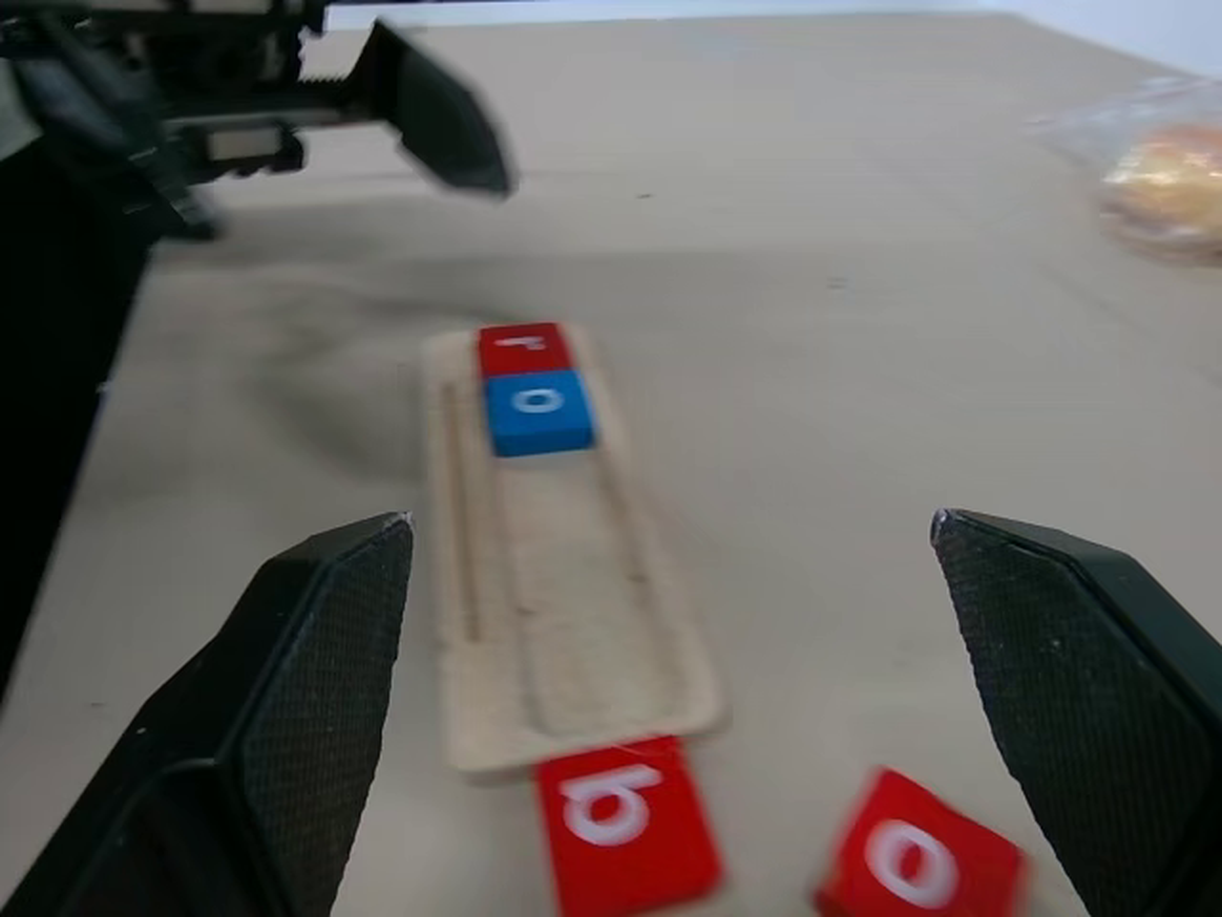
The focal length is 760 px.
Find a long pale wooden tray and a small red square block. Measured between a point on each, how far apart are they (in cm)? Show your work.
Long pale wooden tray: at (575, 650), depth ≈ 17.1 cm
Small red square block: at (631, 839), depth ≈ 13.8 cm
Gap across the image ≈ 2.9 cm
Depth gap = 17.1 − 13.8 = 3.3 cm
Total distance = √(gap across the image² + depth gap²) = √(2.9² + 3.3²) = 4.4 cm
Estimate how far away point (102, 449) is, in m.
0.229
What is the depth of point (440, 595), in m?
0.184
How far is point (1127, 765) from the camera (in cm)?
6.6
